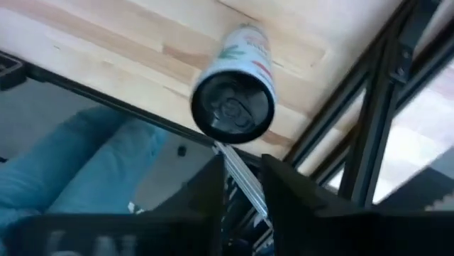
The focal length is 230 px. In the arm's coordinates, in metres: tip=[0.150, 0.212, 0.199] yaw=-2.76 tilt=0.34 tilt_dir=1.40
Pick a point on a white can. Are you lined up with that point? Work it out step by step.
White can: at (234, 89)
Where the gripper would land: (256, 108)
Error right in the picture ~ -0.015 m
Error up in the picture ~ 0.011 m
Picture right, in the arm's axes = (cos(yaw), sin(yaw)) = (cos(-2.76), sin(-2.76)) = (-0.928, -0.372)
Picture up, in the arm's axes = (-sin(yaw), cos(yaw)) = (0.372, -0.928)
Move = error right * picture right + error up * picture up = -0.015 * (-0.928, -0.372) + 0.011 * (0.372, -0.928) = (0.018, -0.005) m
Target = tip + move = (0.150, 0.212) + (0.018, -0.005) = (0.168, 0.207) m
Distance to move = sqrt(0.018**2 + (-0.005)**2) = 0.019 m
Lined up (within 0.02 m)? 0.019 < 0.02, so yes
